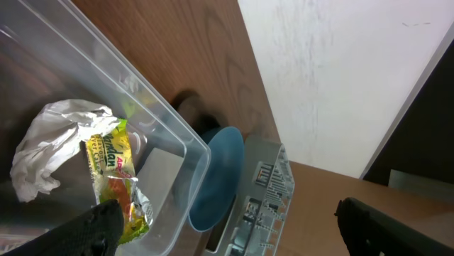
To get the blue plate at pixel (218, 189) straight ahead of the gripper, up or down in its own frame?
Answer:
Go down.
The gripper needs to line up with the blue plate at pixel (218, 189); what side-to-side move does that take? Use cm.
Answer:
About 2.3 centimetres left, I think.
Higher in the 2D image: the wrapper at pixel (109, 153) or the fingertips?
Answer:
In the 2D image, the wrapper at pixel (109, 153) appears higher than the fingertips.
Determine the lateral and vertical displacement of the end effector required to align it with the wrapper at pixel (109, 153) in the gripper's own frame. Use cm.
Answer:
It's 12.4 centimetres left and 5.6 centimetres down.
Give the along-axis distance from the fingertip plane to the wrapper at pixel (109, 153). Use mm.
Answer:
The wrapper at pixel (109, 153): 133 millimetres.
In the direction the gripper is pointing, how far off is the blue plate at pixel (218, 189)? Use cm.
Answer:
About 32.8 centimetres, forward only.
